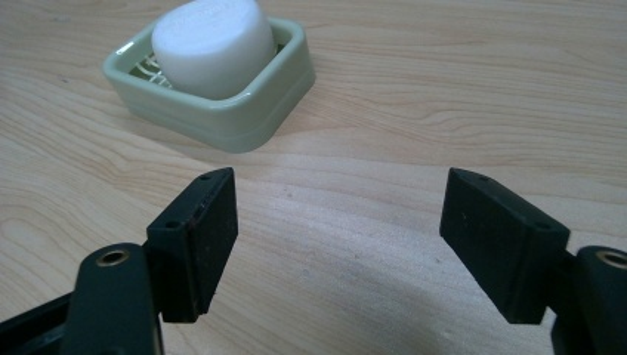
The camera is separated from point column 573, row 274 by 6.4 centimeters.
Point column 589, row 22 has a depth from the camera of 20.3 centimeters.
Measured point to point, point column 559, row 170 and point column 595, row 148 are 2.3 centimeters apart.
The depth at point column 595, row 148 is 15.2 centimeters.
The actual distance between point column 435, row 34 and point column 345, row 48 is close to 6.2 centimeters.
The distance between the lens and point column 559, row 170 is 14.8 centimeters.
